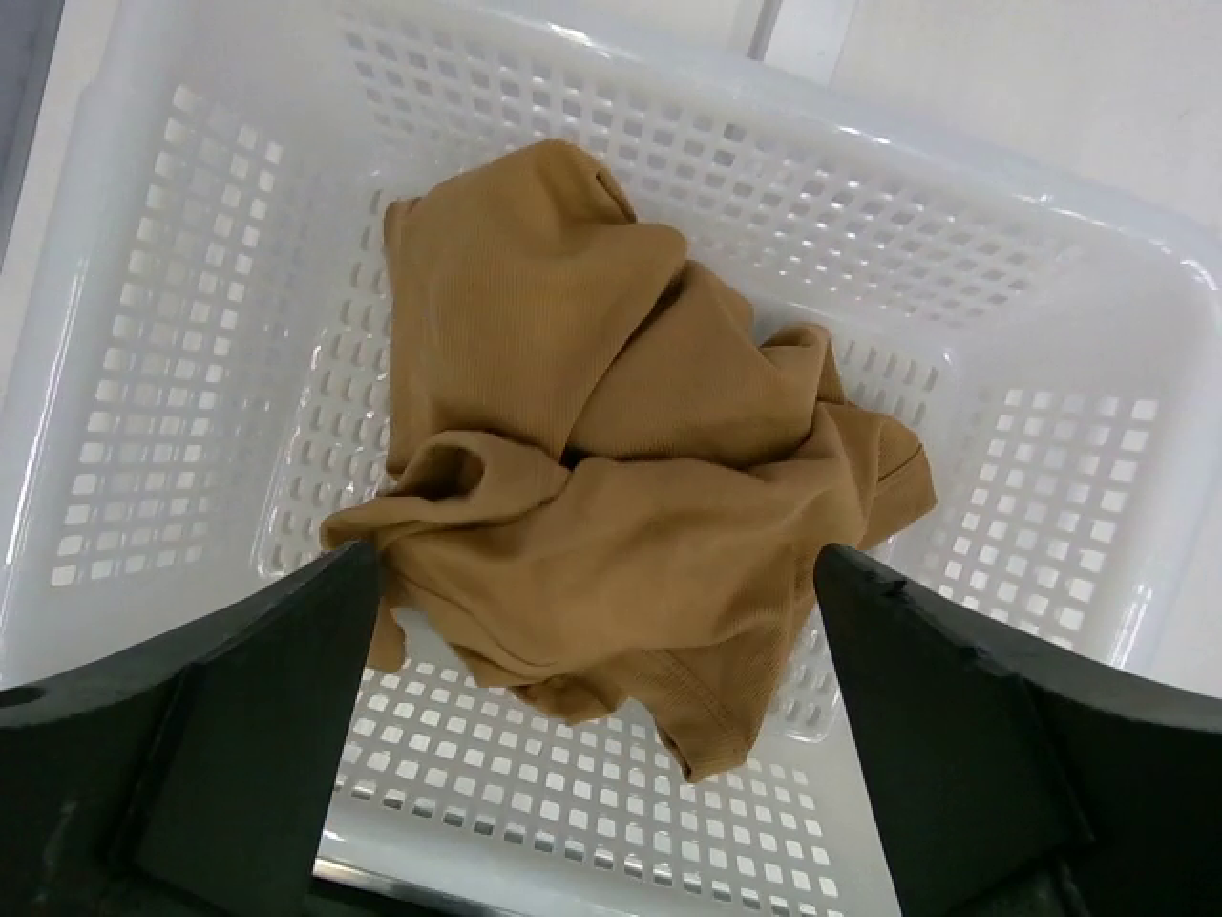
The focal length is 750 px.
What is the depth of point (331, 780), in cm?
12.2
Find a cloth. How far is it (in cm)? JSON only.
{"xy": [625, 478], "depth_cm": 24.5}
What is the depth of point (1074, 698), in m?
0.072
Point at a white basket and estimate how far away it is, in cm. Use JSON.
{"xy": [1024, 314], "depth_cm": 27.5}
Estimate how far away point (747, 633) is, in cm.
28.8
